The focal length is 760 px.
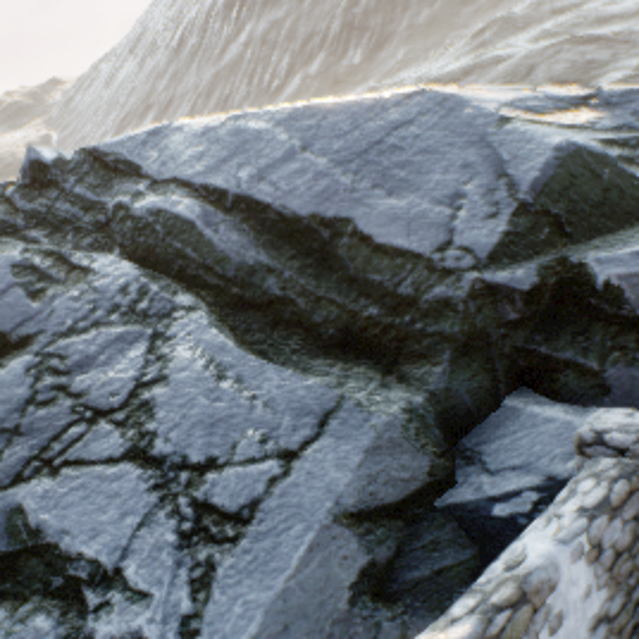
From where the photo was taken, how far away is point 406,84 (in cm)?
4517

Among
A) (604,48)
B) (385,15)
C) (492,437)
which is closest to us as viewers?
(492,437)

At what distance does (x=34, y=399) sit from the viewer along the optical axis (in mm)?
9960

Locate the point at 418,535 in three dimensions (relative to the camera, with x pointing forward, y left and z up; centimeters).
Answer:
(915, -108, -255)

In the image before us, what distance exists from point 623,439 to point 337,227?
16.5 ft

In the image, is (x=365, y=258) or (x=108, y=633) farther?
(x=365, y=258)

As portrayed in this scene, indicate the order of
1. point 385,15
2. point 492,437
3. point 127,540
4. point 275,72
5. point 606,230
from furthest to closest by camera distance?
point 275,72 > point 385,15 > point 606,230 > point 492,437 > point 127,540

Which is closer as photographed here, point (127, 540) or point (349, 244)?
point (127, 540)

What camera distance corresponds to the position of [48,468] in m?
9.00

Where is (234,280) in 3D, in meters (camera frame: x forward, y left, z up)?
(11.43, 1.34, 0.56)

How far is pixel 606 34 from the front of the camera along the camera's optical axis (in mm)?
38003

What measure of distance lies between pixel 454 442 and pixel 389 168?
4224 millimetres

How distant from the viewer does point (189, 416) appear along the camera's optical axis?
9149mm

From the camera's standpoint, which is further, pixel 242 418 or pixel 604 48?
pixel 604 48

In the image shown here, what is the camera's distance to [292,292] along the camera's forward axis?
11181 millimetres

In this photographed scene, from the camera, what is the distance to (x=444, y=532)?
30.5ft

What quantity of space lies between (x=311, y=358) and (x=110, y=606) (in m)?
4.39

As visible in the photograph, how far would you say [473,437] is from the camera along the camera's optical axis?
10.1m

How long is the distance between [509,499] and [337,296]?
11.7 ft

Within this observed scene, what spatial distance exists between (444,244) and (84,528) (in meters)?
5.84

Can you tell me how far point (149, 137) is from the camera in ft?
43.9

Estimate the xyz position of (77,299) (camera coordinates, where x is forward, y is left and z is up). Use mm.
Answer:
(11195, 3726, 302)

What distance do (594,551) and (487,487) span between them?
235 cm
